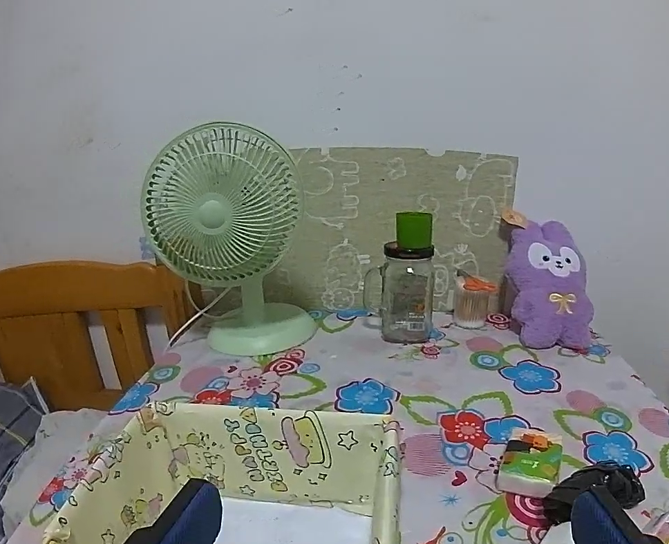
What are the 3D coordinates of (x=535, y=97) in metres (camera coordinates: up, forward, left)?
(0.309, 0.614, -0.315)

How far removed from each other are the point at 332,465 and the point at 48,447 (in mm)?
524

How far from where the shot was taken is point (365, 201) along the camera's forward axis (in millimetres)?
698

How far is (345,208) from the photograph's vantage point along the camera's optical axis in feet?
2.315

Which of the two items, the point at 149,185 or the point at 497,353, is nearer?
the point at 149,185

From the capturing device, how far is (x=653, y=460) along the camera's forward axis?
0.306 m

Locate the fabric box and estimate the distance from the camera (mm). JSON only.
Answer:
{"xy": [280, 522], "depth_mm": 280}

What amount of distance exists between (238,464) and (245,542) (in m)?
0.060

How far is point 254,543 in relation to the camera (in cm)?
26.1

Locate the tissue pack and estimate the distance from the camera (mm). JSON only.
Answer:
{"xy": [530, 466], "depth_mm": 296}

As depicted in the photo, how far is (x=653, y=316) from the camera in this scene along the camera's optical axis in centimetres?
67.0

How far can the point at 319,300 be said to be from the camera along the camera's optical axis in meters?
0.750

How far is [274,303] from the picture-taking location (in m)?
0.728

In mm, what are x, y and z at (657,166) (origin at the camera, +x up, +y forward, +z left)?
(230, 603, -571)

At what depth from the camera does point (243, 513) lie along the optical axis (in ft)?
0.949

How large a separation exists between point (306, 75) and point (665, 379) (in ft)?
3.059

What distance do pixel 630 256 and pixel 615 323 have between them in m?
0.137

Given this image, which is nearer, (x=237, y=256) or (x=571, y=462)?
(x=571, y=462)

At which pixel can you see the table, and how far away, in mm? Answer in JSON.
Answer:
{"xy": [529, 390], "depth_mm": 455}

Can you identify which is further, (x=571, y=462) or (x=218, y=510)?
(x=571, y=462)
